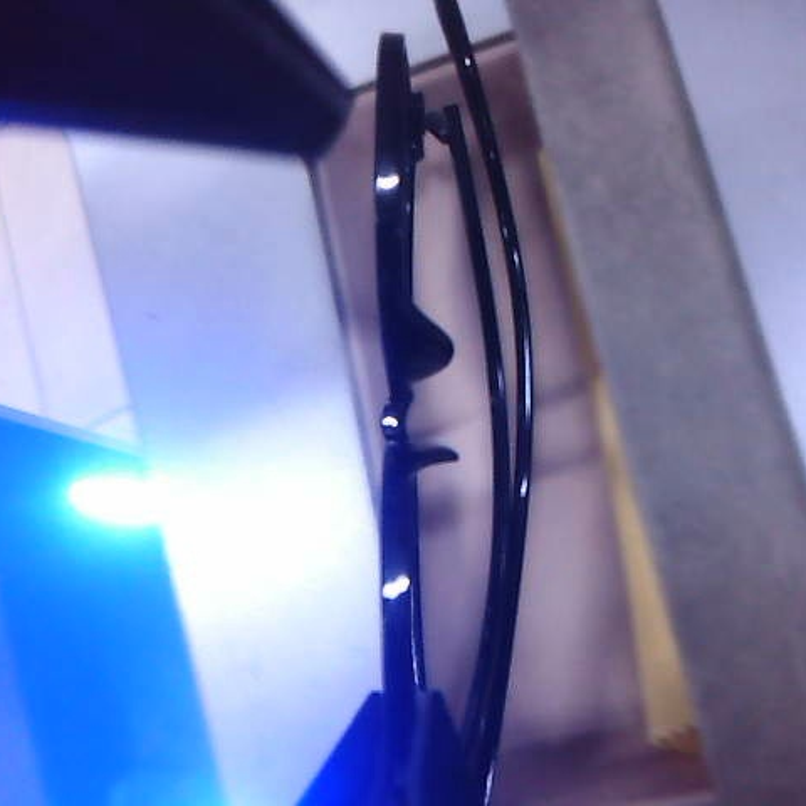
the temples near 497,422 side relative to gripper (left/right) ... right
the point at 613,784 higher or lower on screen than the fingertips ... lower
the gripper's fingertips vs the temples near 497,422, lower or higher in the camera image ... lower
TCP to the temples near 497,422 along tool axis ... 7.5 centimetres
